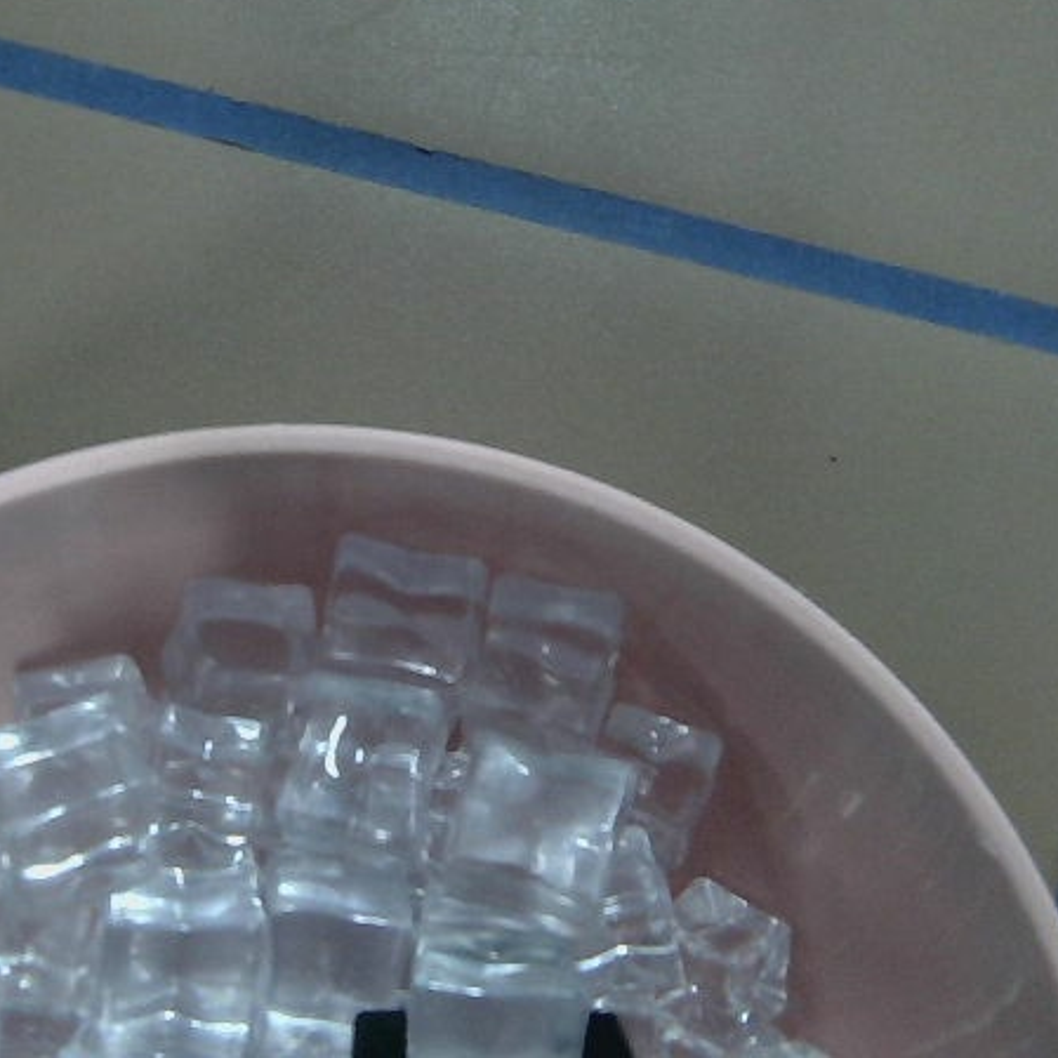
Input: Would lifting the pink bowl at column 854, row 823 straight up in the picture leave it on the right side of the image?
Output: Yes.
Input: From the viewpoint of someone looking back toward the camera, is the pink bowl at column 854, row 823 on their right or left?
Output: Left.
